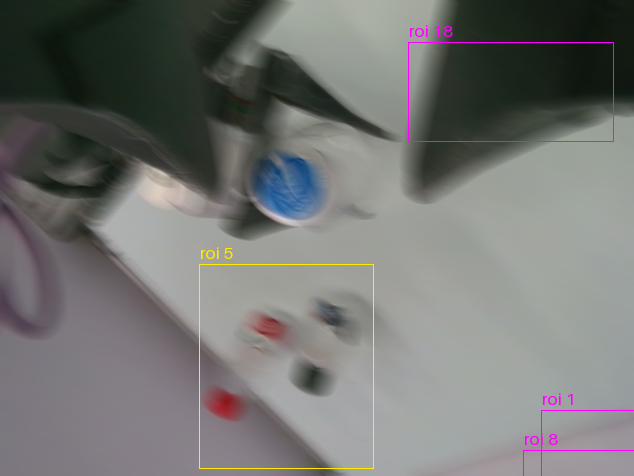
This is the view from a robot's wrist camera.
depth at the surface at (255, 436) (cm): 74
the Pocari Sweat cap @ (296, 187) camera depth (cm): 17
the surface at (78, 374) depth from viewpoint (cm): 57
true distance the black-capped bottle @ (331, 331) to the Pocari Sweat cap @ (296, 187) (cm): 35
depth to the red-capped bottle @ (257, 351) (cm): 53
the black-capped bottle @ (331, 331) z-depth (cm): 49
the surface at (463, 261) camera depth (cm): 50
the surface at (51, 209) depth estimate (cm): 64
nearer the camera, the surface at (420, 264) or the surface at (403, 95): surface at (403, 95)
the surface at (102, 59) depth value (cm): 6
